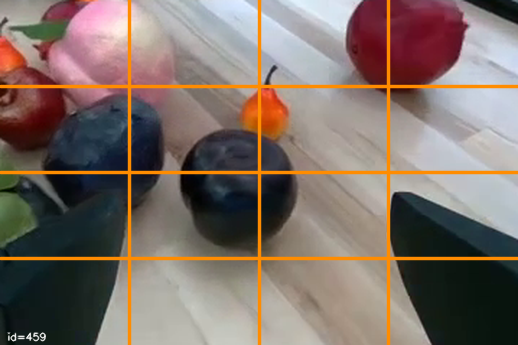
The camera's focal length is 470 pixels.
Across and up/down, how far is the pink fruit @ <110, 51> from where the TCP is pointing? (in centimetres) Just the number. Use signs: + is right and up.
-7.2, 0.3

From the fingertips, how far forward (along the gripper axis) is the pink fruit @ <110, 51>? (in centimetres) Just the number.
17.6

